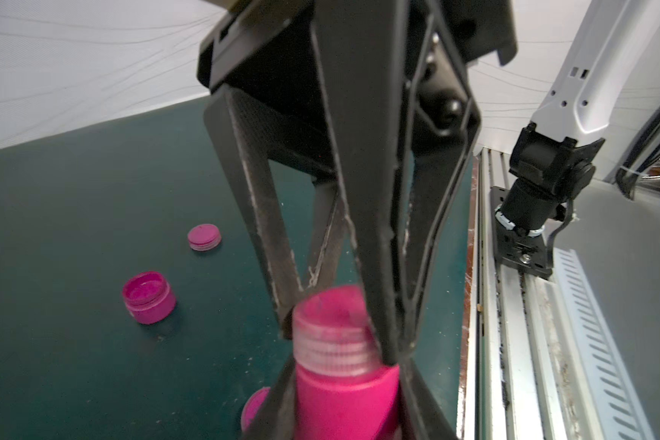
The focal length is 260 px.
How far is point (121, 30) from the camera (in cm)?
49.4
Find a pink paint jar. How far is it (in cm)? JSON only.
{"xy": [346, 387], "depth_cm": 6.8}
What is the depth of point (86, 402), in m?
0.180
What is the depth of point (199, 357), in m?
0.211
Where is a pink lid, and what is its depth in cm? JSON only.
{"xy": [334, 343], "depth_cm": 7.0}
